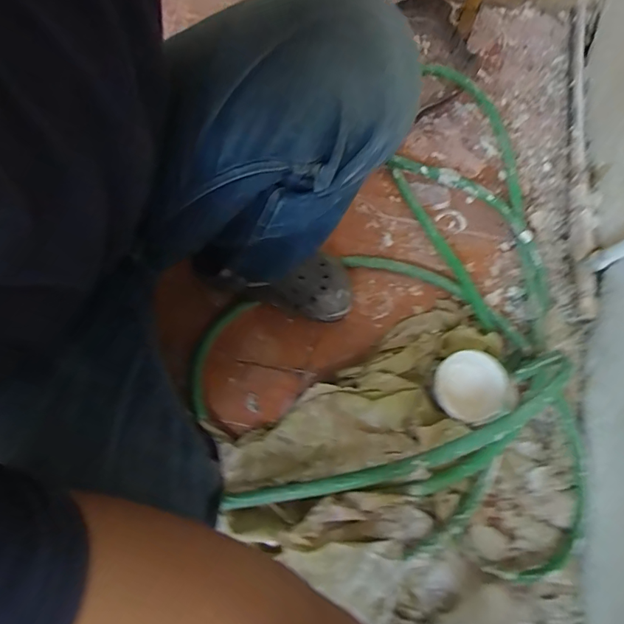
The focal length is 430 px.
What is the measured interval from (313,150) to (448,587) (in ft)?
2.028

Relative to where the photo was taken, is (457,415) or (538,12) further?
(538,12)

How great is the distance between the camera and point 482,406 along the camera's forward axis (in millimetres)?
581

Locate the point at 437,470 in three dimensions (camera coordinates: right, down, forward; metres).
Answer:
(0.176, 0.223, 0.607)

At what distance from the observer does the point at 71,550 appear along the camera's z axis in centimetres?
19.6

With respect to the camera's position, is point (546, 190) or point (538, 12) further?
point (538, 12)

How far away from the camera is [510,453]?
64.2cm

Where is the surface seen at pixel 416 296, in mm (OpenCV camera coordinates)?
(177, -26, 733)

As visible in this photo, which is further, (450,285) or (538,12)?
(538,12)

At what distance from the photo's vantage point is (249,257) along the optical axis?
0.566m

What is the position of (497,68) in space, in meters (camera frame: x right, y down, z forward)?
(0.375, -0.493, 0.875)

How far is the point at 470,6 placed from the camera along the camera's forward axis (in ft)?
2.500

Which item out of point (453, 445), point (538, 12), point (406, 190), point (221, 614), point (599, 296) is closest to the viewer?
point (221, 614)

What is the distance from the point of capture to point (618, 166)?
2.397 ft

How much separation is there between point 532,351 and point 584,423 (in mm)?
124

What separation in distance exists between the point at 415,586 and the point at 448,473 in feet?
0.514

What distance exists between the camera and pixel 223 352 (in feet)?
2.282

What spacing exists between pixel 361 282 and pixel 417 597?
465mm

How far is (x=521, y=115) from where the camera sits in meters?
0.847

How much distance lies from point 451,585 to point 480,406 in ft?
0.873

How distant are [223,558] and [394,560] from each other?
391 millimetres

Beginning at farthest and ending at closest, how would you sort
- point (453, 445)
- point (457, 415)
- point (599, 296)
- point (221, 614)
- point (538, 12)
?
point (538, 12), point (599, 296), point (457, 415), point (453, 445), point (221, 614)

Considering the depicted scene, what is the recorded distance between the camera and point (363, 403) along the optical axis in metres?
0.620
